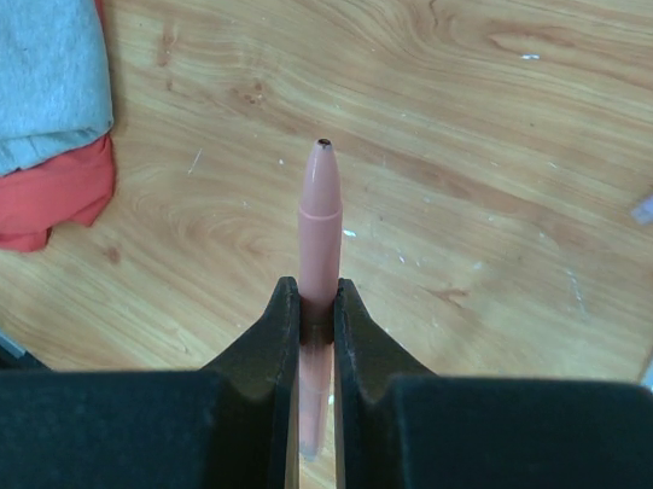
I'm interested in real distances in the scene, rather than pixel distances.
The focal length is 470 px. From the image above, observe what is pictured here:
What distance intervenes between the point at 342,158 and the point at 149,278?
0.580 feet

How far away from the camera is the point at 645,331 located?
25.3 centimetres

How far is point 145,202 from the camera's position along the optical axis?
0.365 meters

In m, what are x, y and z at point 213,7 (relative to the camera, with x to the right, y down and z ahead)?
(-0.086, -0.179, 0.346)

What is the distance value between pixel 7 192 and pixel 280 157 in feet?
0.758

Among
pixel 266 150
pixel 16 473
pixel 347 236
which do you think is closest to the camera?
pixel 16 473

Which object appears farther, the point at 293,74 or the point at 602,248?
the point at 293,74

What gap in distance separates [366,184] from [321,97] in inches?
2.69

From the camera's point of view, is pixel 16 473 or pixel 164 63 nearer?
pixel 16 473

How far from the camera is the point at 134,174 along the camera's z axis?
1.209 feet

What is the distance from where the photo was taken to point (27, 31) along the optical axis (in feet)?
1.178

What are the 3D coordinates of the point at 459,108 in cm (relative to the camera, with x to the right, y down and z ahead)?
(8.2, -8.4, 28.6)

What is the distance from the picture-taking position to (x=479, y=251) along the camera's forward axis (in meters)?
0.282

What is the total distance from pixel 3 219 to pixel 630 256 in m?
0.450

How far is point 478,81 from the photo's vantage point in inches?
11.12

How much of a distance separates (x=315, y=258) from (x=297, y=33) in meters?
0.258

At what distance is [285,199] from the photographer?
32.5cm

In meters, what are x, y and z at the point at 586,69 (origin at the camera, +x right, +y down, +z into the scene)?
(0.148, -0.100, 0.263)

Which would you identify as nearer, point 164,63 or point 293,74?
point 293,74

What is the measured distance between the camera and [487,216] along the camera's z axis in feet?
0.920

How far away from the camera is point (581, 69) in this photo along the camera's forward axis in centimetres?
26.4

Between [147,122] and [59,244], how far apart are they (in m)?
0.132

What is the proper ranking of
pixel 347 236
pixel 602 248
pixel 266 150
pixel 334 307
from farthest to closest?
pixel 266 150 > pixel 347 236 > pixel 602 248 > pixel 334 307
